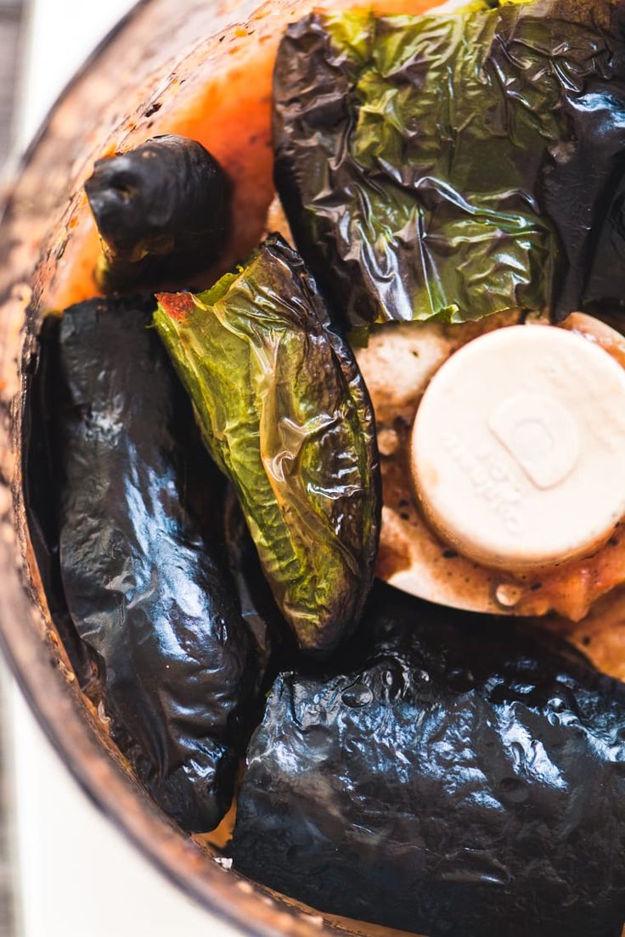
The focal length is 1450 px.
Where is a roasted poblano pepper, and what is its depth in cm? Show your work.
Position in the image: (150, 560)
Endpoints: (98, 302), (202, 827)
Span in pixels = sqrt((202 - 98)^2 + (827 - 302)^2) = 535 px
Real span ≈ 9.8 cm
Distance from the camera = focal length * real span / span in pixels = 1450 * 9.8 / 535 = 26.6 cm
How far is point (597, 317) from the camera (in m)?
0.295
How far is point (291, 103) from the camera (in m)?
0.286
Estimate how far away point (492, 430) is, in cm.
28.3
